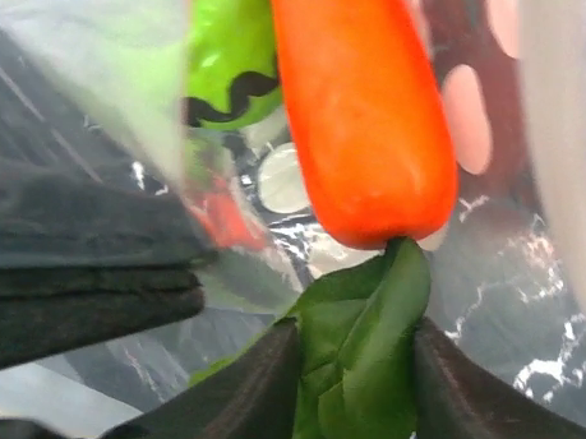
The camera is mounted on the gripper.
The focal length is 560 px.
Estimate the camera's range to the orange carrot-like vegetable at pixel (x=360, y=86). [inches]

I'd estimate 5.9 inches.

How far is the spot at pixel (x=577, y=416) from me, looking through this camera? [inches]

I'd estimate 9.1 inches.

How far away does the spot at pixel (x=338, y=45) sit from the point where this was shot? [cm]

Around 15.4 centimetres.

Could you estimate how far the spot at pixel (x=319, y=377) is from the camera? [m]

I'd estimate 0.134 metres.

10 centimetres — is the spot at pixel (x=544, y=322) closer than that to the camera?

No

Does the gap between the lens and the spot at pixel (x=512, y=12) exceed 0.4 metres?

No

